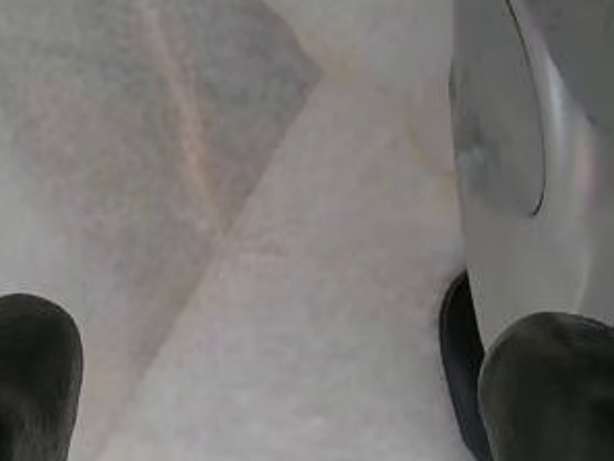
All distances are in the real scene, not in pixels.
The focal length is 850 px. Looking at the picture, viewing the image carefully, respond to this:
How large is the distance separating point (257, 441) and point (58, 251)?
0.583 ft

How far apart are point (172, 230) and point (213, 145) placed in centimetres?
5.9

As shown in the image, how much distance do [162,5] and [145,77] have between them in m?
0.046

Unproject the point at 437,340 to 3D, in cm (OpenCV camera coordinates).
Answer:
(7.9, 6.8, 51.4)

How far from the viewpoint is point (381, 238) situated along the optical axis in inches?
20.32

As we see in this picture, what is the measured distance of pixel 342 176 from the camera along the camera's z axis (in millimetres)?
518

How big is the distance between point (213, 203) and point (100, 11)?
142 mm

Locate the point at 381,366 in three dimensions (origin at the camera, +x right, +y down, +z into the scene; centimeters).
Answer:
(4.6, 8.5, 51.5)

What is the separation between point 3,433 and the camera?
0.067m

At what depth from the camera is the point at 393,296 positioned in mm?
516

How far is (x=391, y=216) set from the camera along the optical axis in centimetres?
51.6

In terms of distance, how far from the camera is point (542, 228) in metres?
0.204

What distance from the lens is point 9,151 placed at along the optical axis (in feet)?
1.731

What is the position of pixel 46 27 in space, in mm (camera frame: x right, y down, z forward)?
(-168, -130, 529)

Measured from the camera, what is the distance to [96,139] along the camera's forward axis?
1.723 ft

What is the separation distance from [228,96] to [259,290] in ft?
0.403

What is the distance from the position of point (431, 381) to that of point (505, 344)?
42.2 cm

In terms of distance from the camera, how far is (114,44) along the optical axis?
1.726ft
